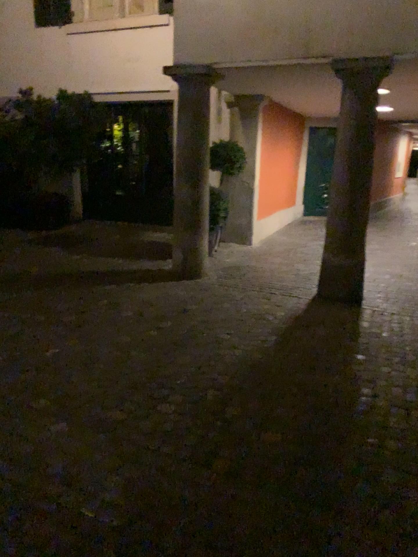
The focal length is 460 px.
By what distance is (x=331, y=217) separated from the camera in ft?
14.9

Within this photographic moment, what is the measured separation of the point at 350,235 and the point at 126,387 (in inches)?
106

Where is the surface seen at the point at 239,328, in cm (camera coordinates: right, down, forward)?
(26, 46, 378)

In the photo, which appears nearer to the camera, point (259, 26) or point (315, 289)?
point (259, 26)

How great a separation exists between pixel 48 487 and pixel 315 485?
3.83ft

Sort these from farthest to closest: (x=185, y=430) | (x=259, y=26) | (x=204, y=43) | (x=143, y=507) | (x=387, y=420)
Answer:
(x=204, y=43) → (x=259, y=26) → (x=387, y=420) → (x=185, y=430) → (x=143, y=507)

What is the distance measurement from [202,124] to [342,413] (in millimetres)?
3434

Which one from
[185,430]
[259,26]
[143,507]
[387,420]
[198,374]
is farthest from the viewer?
[259,26]

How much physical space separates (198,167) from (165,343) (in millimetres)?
2273

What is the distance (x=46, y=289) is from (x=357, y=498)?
342 cm

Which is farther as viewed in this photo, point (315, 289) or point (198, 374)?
point (315, 289)

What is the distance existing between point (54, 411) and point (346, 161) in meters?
3.32

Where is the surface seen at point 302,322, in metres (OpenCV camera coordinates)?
(0.82, 0.43, 3.99)

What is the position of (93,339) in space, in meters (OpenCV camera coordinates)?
(-0.86, 0.50, 3.43)

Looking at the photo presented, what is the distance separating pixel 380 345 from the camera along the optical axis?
3.58 meters

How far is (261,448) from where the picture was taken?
226 cm

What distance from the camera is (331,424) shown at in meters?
2.51

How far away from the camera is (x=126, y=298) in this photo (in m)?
4.37

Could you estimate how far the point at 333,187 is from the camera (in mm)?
4465

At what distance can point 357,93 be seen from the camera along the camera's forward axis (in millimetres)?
4141

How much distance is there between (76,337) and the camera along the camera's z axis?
11.3 feet

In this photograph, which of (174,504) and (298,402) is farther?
(298,402)

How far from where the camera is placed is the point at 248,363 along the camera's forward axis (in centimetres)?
319
